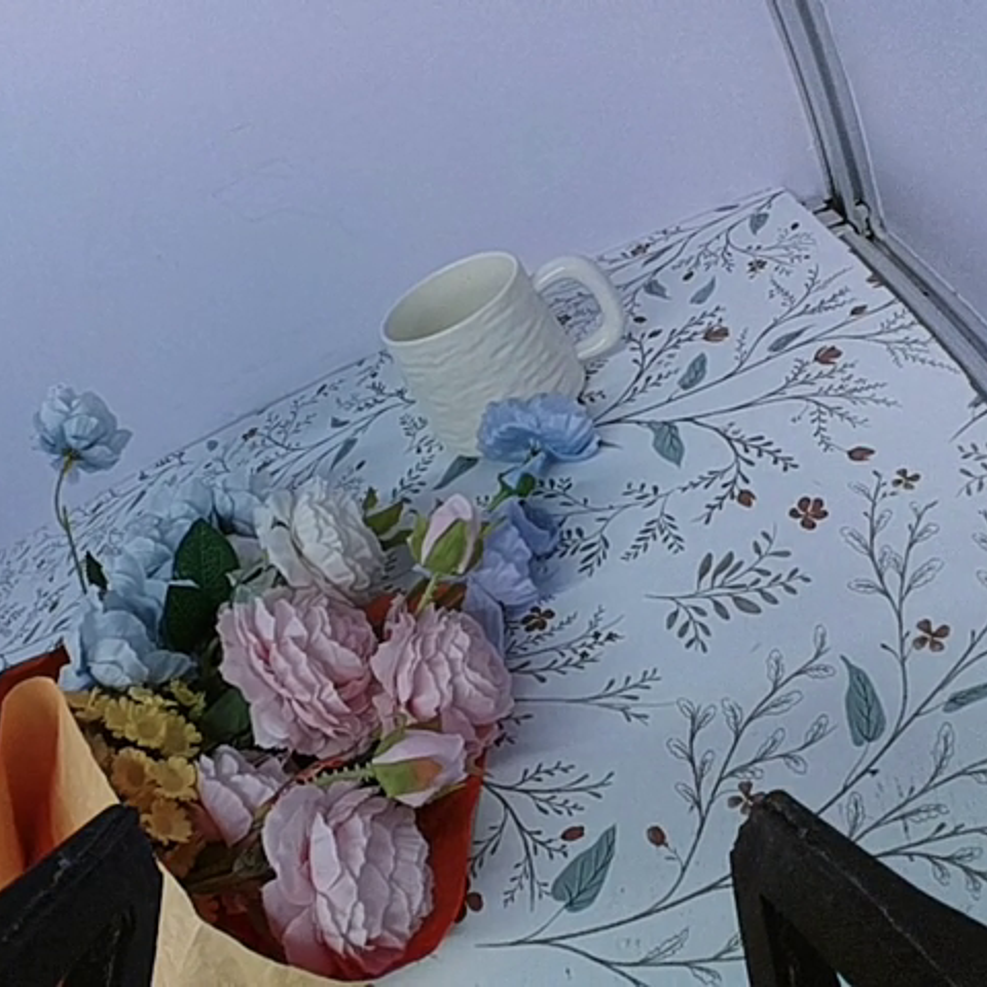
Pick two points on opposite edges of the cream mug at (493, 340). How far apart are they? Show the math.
Actual size ≈ 12.7 cm
Edges: (409, 391), (603, 276)
Size in the image = √((603 − 409)² + (391 − 276)²) = 226 px
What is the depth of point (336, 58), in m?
0.43
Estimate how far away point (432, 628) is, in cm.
26.5
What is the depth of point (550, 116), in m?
0.45
